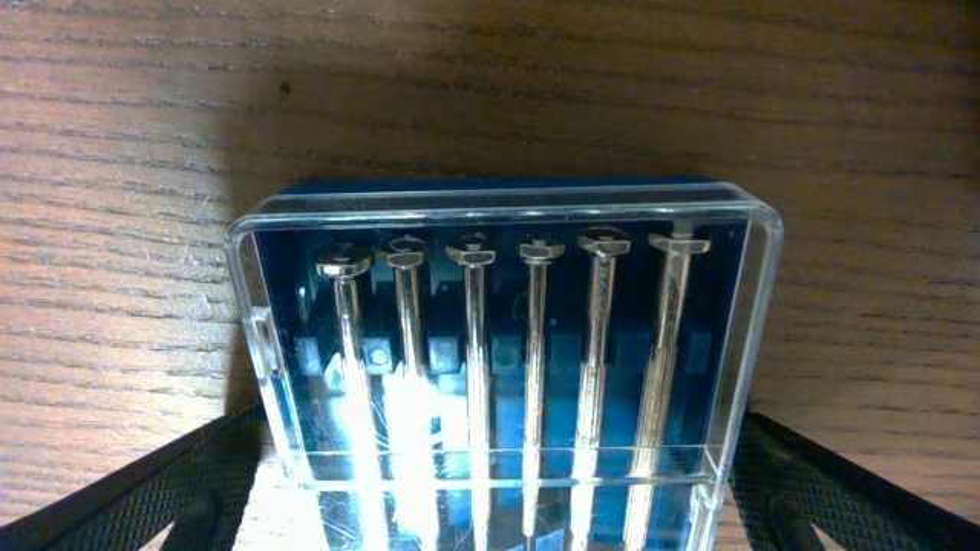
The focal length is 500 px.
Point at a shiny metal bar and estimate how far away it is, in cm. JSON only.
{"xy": [679, 245], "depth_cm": 6.8}
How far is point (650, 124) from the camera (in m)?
0.072
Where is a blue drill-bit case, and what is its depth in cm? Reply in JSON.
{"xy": [423, 484], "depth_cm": 8.6}
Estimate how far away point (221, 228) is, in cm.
7.9
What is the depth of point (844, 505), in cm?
6.3
